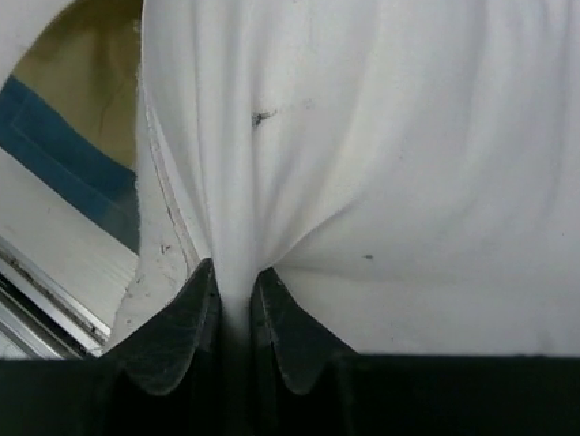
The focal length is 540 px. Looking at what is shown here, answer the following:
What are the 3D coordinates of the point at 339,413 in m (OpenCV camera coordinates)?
(0.003, 0.012, 0.033)

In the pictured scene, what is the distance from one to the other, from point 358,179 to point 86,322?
300 mm

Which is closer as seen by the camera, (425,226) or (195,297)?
(195,297)

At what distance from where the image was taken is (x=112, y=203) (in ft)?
1.28

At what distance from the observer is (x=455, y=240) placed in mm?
202

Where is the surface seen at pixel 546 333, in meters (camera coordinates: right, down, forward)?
(0.099, 0.045, 0.220)

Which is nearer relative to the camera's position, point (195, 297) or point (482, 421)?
point (482, 421)

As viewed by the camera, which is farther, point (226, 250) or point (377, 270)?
point (377, 270)

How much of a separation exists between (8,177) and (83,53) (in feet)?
0.46

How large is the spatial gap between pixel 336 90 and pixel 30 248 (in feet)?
1.08

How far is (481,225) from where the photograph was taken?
205 mm

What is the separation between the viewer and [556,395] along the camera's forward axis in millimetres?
33

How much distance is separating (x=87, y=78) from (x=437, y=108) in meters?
0.25

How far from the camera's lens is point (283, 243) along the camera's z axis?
0.16 meters

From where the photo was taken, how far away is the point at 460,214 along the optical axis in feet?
0.66

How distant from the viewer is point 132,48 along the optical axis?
351mm

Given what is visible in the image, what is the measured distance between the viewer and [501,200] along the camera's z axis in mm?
209

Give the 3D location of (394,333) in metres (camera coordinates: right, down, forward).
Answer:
(0.037, 0.041, 0.197)

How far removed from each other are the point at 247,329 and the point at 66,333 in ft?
1.10

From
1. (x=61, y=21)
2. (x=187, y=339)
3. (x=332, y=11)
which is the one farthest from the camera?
(x=61, y=21)

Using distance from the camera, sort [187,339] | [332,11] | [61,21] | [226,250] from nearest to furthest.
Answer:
[187,339]
[226,250]
[332,11]
[61,21]

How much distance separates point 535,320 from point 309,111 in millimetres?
121

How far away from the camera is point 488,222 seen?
0.677 ft
